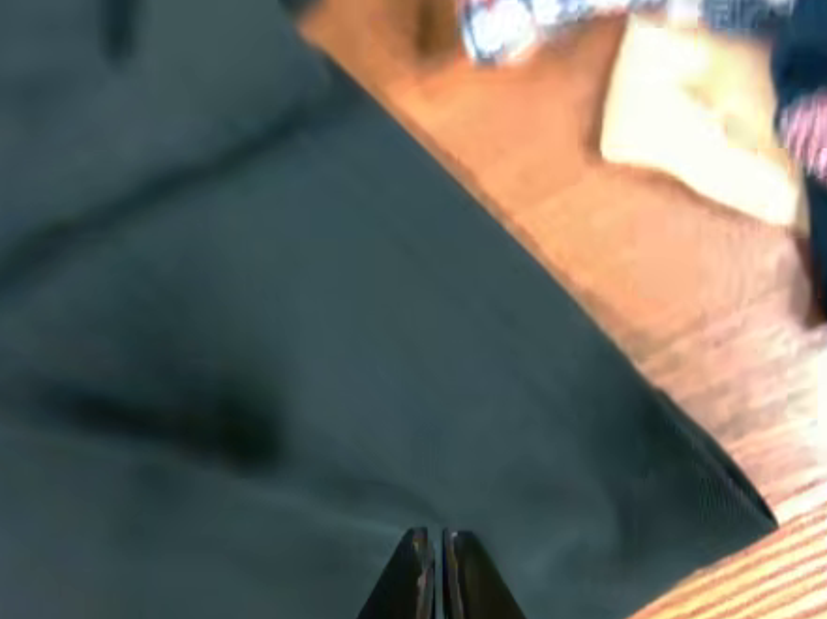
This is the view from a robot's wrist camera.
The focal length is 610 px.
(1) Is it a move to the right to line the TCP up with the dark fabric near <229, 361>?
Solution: No
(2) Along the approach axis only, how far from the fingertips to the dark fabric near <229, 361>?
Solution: 0.062 m
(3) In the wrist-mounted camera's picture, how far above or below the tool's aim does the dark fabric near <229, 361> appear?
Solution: Up: 0.003 m
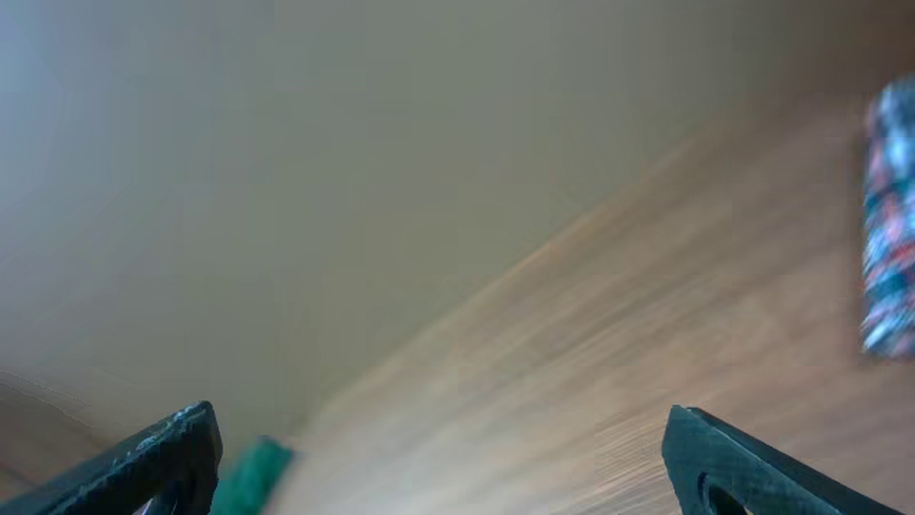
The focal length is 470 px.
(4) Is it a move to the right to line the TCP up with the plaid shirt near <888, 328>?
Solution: Yes
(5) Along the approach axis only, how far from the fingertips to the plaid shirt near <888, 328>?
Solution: 0.112 m
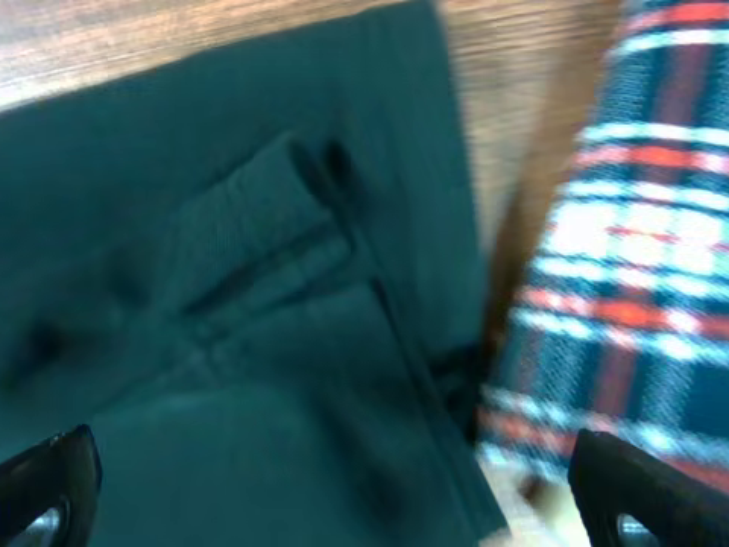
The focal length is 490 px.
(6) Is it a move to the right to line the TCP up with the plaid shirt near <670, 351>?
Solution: Yes
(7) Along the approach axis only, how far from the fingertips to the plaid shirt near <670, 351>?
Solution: 0.027 m
